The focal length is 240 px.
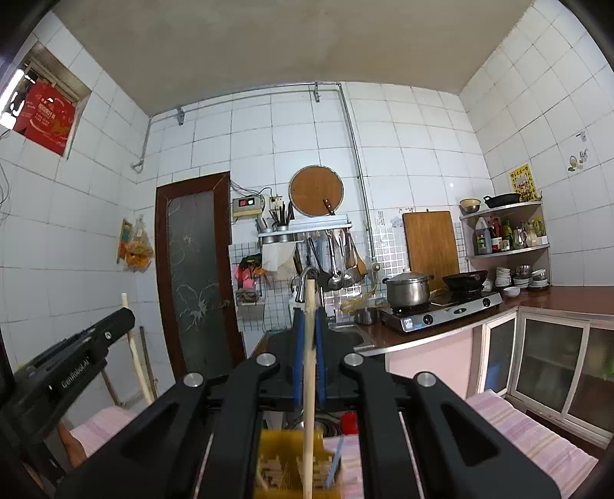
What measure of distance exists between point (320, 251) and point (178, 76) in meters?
1.78

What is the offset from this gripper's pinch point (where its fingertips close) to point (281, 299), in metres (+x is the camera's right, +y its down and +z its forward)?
(-0.174, 0.269, 1.386)

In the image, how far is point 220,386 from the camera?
68mm

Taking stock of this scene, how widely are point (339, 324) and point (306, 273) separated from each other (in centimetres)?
39.1

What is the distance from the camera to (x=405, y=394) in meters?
0.06

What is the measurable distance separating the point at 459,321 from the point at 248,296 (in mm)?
1192

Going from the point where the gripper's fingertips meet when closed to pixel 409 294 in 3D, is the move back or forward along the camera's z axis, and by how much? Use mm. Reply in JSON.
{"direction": "forward", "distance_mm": 1006}

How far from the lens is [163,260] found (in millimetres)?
1548

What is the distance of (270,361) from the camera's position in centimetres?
7.4

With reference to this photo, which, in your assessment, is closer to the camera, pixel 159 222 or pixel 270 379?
pixel 270 379

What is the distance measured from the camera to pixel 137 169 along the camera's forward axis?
1.57 m

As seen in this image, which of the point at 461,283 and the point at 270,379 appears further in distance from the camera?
the point at 461,283

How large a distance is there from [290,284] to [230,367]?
30.28 inches

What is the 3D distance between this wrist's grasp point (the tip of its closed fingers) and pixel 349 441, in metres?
0.44

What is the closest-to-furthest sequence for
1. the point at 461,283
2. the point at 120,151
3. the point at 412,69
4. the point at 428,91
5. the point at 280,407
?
1. the point at 280,407
2. the point at 461,283
3. the point at 120,151
4. the point at 412,69
5. the point at 428,91

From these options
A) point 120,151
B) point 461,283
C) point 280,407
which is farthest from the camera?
point 120,151

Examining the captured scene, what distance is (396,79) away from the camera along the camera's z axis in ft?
5.34

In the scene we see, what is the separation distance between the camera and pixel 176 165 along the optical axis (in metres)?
1.60

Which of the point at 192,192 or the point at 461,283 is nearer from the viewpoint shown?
the point at 461,283

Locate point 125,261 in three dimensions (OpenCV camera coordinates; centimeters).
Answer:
(-138.7, 7.4, 140.3)

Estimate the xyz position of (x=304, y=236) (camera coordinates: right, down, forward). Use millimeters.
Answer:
(-25, -102, 1503)

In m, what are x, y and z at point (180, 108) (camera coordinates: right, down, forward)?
(-1.125, -1.269, 1.573)

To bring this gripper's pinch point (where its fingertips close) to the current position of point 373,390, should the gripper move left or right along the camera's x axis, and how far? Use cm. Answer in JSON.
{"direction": "right", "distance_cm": 1.9}

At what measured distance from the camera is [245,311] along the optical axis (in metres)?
1.51

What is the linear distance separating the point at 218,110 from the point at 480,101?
242.9 cm

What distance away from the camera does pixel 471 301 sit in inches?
41.48

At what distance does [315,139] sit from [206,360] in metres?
1.83
